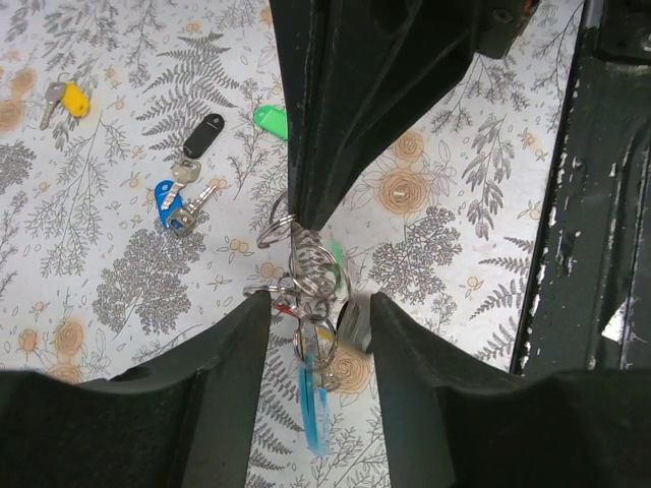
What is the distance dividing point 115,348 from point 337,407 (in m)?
0.190

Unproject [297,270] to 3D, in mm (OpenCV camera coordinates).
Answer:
(-11, 8, 149)

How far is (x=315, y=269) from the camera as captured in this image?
15.0 centimetres

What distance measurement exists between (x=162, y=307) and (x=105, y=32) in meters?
0.305

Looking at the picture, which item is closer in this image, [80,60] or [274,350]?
[274,350]

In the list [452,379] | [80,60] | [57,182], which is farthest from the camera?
[80,60]

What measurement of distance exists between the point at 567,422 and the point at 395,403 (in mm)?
71

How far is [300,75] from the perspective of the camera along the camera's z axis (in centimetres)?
10.5

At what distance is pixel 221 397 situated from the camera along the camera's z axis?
8.3 centimetres

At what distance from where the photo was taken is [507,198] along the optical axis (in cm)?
30.9

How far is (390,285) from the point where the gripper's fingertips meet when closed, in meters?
0.166

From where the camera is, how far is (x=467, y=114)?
0.331m

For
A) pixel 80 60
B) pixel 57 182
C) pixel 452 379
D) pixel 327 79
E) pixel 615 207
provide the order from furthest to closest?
pixel 80 60 > pixel 57 182 > pixel 615 207 > pixel 327 79 > pixel 452 379

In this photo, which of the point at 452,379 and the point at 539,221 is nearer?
the point at 452,379

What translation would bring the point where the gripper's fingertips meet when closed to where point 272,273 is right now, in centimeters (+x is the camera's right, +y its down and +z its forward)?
(-4.2, 0.2, 17.3)

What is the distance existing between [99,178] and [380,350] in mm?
349

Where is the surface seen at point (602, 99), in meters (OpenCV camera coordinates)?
(0.222, -0.122, 0.316)

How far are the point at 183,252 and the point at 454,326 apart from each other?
228 mm

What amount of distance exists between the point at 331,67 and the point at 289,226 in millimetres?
64

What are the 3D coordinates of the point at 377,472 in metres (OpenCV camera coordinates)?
(0.035, 0.157, 0.276)

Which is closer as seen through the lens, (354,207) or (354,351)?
(354,351)

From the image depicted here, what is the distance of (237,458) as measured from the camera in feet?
0.326

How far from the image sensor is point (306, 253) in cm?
14.8

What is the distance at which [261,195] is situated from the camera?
1.115 feet

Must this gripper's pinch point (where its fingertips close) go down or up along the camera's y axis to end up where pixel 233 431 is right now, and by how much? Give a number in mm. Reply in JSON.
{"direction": "down", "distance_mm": 26}

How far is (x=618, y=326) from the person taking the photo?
0.902 ft

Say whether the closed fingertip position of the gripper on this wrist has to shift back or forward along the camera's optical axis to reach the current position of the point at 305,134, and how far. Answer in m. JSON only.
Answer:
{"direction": "back", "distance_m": 0.032}
